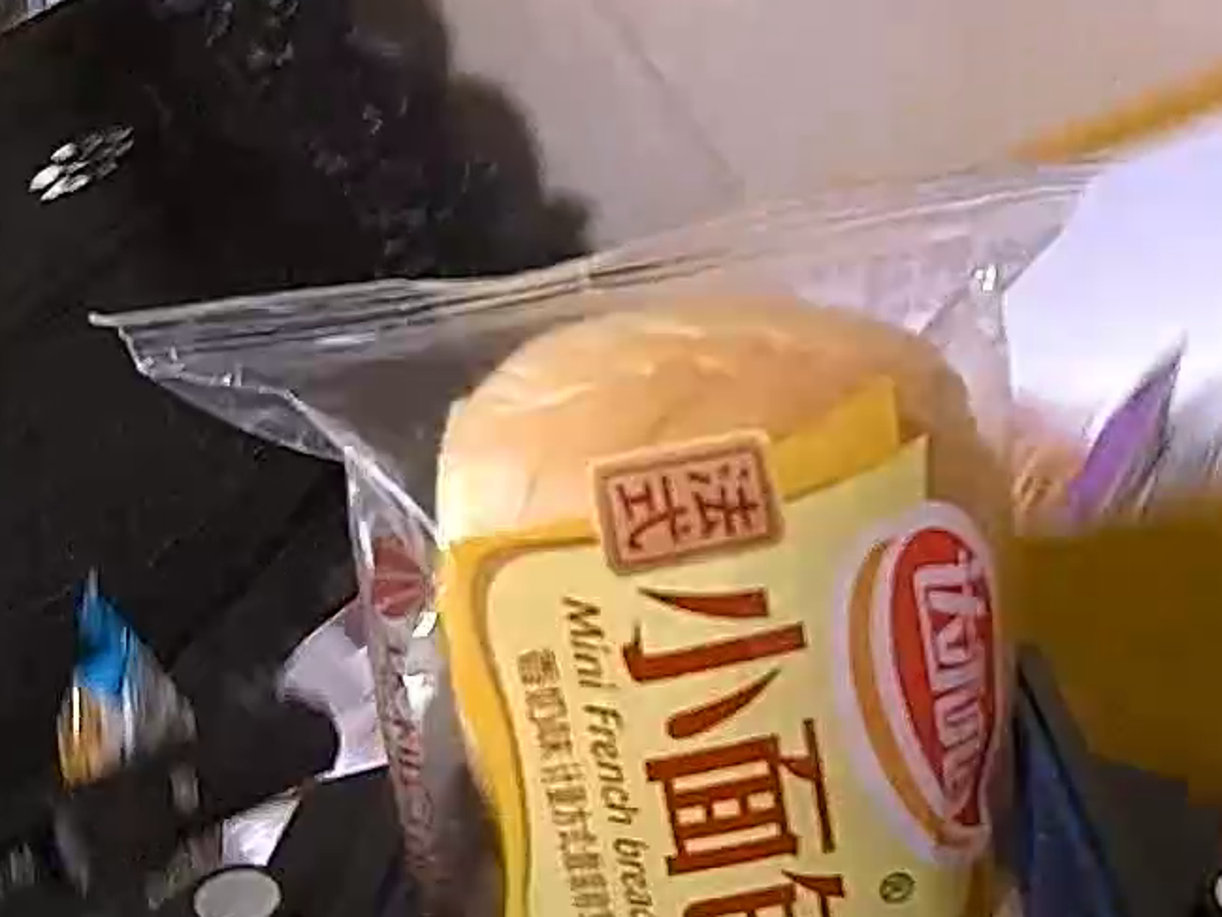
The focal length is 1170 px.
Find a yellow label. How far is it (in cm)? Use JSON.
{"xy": [729, 684], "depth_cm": 8.5}
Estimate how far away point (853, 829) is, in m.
0.087
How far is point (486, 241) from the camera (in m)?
0.614
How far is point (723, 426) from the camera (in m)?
0.086
